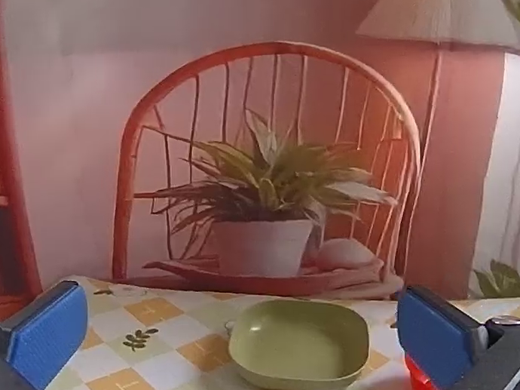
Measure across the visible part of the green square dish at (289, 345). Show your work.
Actual size ≈ 15.3 cm
Edges: (230, 339), (368, 353)
Size in the image = √((368 − 230)² + (353 − 339)²) = 139 px
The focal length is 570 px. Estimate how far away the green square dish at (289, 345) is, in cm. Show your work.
Depth = focal length × actual size / size in the image = 570 × 15.3 / 139 = 62.7 cm
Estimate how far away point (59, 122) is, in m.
0.696
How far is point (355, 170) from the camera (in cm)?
77.8
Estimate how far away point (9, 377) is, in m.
0.077
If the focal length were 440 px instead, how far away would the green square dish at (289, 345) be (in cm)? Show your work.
Depth = focal length × actual size / size in the image = 440 × 15.3 / 139 = 48.4 cm
